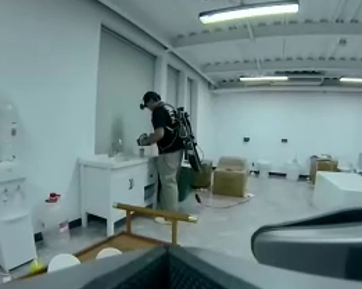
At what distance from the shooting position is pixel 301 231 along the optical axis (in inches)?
4.64

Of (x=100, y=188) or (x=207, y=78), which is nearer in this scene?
(x=100, y=188)

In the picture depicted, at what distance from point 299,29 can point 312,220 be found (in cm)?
361.4

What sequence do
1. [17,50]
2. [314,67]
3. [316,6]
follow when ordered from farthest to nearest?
[314,67] → [316,6] → [17,50]

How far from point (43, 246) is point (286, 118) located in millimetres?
5706

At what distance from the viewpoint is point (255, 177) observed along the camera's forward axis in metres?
5.485

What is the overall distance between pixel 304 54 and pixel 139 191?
424.6 centimetres

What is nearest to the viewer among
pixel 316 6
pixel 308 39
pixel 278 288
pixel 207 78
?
pixel 278 288

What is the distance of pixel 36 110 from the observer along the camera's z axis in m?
1.648

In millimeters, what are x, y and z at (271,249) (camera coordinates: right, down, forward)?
(55, 62, 114)

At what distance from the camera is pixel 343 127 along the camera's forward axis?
186.69 inches

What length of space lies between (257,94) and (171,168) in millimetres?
4072

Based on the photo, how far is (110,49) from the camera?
258.5 centimetres

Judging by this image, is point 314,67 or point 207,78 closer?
point 314,67

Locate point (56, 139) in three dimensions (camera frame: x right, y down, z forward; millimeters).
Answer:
(-1238, -48, 1866)

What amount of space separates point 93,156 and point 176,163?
996 mm

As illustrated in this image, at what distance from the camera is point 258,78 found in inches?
193.83

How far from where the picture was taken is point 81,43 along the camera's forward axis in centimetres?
205.7

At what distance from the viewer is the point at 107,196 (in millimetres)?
2005

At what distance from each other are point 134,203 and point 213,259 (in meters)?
2.428

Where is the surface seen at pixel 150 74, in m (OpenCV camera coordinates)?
(-0.527, -1.244, 3.558)

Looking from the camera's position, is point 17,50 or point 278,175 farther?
point 278,175

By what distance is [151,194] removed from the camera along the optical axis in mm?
2697
